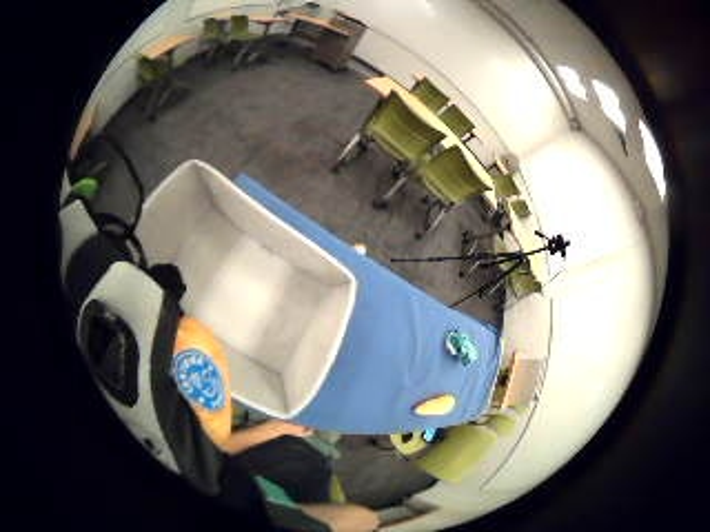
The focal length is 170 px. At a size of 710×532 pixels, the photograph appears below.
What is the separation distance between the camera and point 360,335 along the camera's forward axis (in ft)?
1.28

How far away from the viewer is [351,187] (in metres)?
1.55

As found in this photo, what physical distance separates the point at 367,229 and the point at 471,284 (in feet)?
5.36

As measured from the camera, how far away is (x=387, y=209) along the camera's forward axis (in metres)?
1.67

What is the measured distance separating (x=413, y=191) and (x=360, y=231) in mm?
1058

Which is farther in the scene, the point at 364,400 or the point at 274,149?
the point at 274,149

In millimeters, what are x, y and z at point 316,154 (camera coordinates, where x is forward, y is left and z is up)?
(1486, 445, 1029)

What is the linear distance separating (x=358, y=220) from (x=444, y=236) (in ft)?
3.99

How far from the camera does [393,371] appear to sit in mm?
398

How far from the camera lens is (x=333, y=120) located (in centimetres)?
181.8

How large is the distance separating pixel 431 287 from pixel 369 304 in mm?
1405

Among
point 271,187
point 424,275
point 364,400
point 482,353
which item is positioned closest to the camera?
point 364,400

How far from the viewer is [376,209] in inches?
62.97

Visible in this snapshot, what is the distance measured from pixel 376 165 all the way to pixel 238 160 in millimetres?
1461

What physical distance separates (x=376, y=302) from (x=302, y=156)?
1570mm

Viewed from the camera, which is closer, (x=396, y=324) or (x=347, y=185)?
(x=396, y=324)

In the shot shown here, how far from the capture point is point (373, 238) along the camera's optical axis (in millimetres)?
1476

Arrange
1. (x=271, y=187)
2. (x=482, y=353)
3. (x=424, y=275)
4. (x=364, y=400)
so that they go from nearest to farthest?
(x=364, y=400) < (x=482, y=353) < (x=271, y=187) < (x=424, y=275)

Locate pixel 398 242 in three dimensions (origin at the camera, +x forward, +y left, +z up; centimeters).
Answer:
(159.0, -36.4, 13.1)

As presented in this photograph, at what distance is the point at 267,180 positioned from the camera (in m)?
1.16

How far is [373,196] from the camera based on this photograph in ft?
5.39

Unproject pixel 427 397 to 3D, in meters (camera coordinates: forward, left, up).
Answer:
(0.413, -0.217, -0.463)
